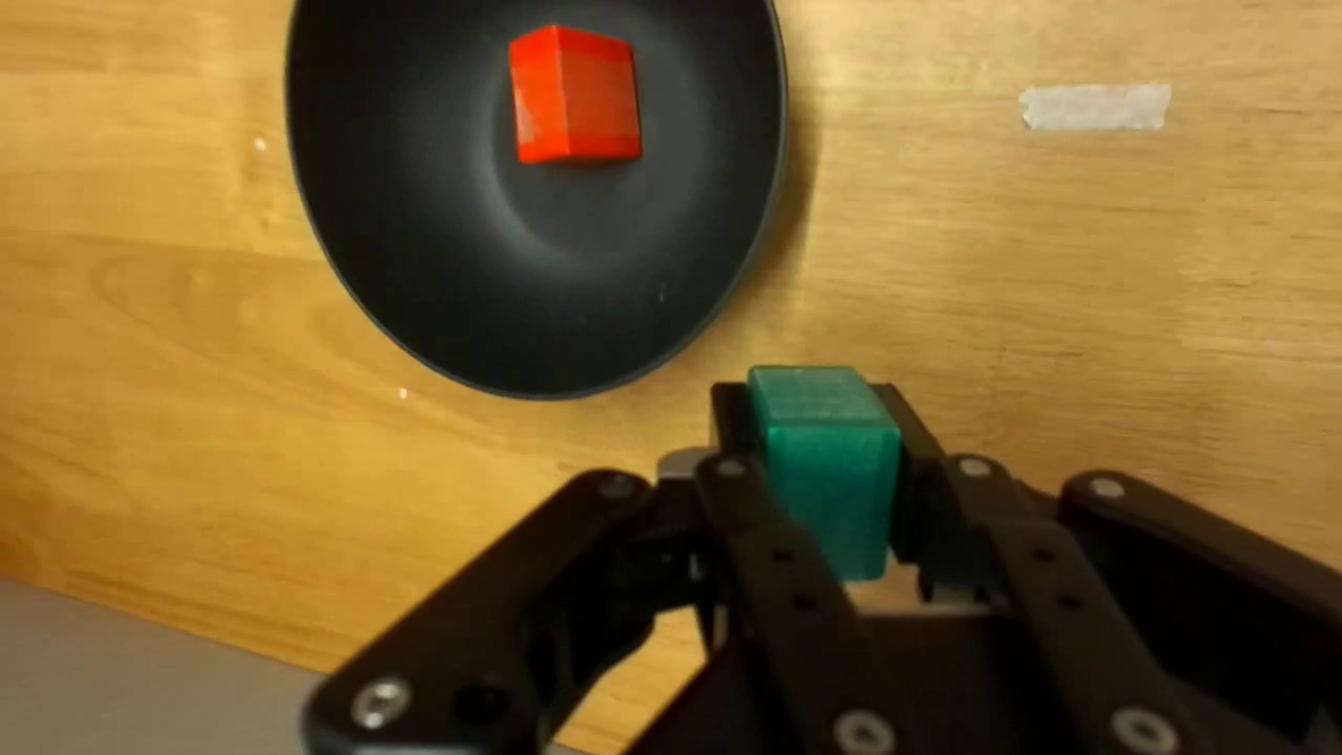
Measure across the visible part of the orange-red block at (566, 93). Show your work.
True span ≈ 4.4 cm
Opposite edges: (514, 98), (635, 88)
Span in the image = √((635 − 514)² + (98 − 88)²) = 121 px
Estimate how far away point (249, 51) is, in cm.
33.1
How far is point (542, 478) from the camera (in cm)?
33.6
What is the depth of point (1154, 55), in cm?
23.0
